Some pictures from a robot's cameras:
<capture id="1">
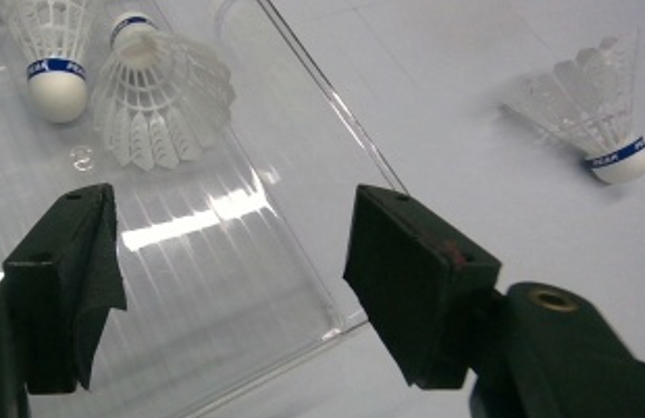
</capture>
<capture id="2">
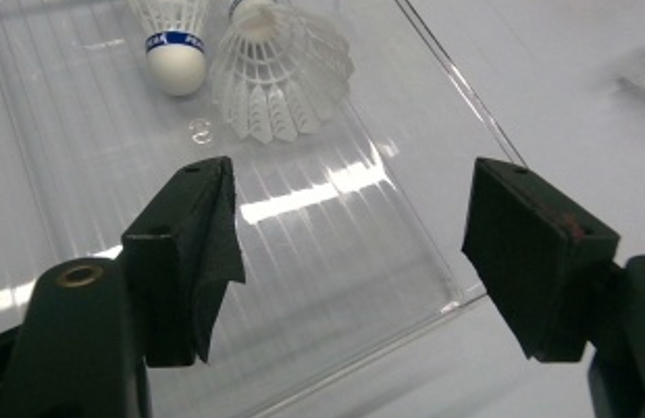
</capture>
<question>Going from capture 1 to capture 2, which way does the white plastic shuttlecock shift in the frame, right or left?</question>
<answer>Right</answer>
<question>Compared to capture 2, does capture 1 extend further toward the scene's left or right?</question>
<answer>Right</answer>
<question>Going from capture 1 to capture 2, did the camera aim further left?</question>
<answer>Yes</answer>
